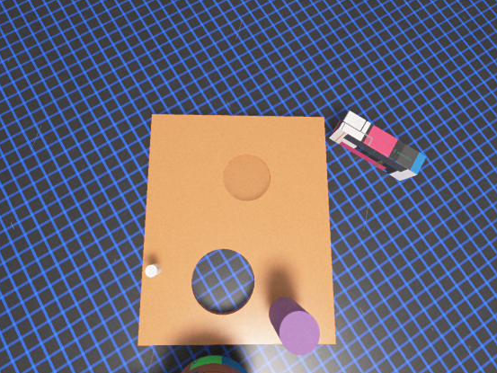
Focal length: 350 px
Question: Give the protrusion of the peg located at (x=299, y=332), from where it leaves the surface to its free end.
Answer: 6 cm

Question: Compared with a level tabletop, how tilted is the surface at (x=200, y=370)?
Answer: 88 degrees

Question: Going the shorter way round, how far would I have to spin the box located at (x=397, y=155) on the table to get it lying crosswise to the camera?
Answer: 32 degrees

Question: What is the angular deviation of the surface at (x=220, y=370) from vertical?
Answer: 1 degree

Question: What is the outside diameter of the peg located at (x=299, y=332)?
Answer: 3 cm

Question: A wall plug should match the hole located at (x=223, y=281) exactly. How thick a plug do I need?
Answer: 5 cm

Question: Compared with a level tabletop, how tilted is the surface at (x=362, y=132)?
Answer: 0 degrees

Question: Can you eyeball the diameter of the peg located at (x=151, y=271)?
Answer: 1 cm

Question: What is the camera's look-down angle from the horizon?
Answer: 81 degrees

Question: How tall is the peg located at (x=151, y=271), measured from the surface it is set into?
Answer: 2 cm

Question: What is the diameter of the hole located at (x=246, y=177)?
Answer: 4 cm

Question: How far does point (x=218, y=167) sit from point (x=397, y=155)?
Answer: 16 cm

